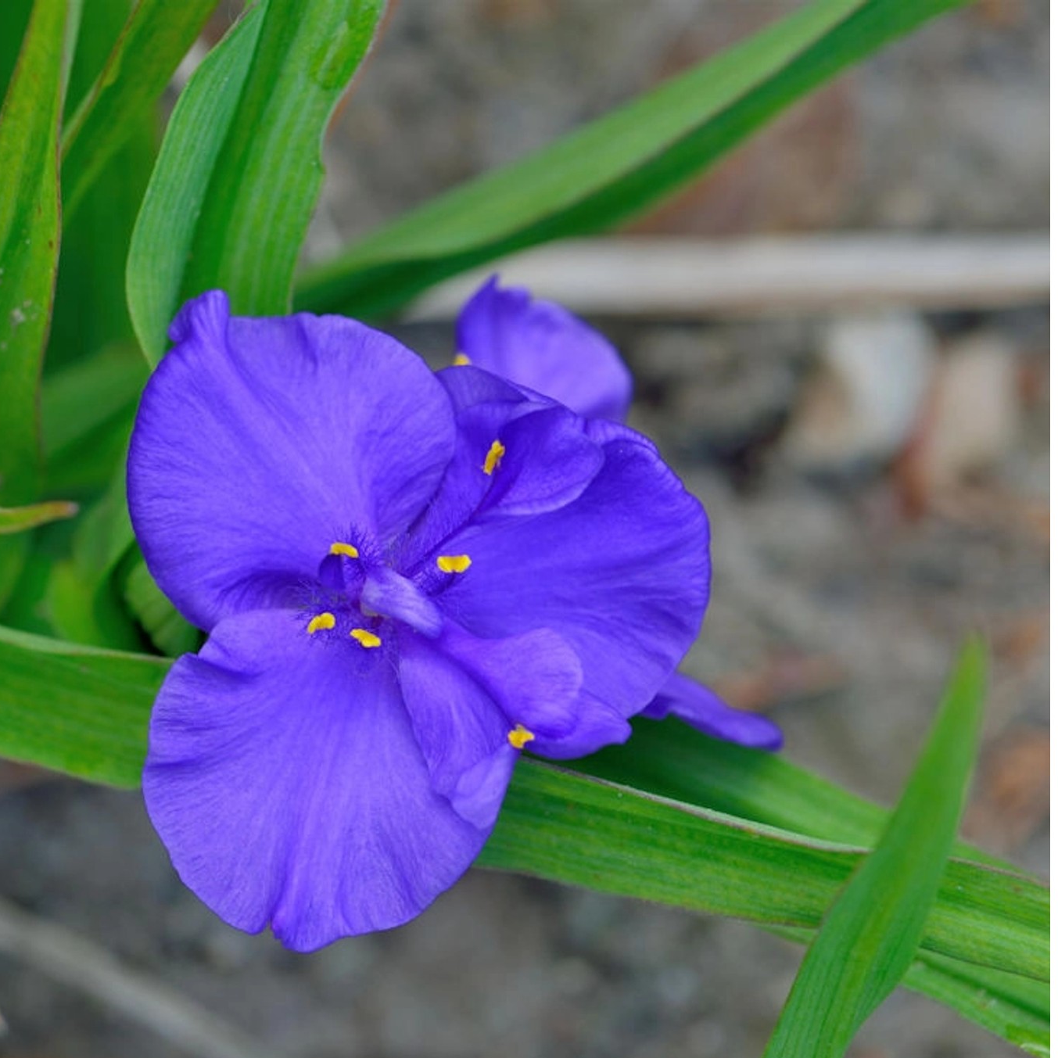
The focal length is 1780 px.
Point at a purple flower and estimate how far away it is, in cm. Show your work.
Position in the image: (381, 607)
Opposite edges: (288, 945), (457, 367)
Span in pixels = √((457 - 288)² + (945 - 367)²) = 602 px
Physical span ≈ 5.1 cm
Distance = focal length · physical span / span in pixels = 1780 · 5.1 / 602 = 15.1 cm
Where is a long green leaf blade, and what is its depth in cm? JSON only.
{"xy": [534, 816], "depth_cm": 16.4}
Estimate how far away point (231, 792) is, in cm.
15.0
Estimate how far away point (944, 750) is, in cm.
13.5
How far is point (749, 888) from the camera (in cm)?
16.0
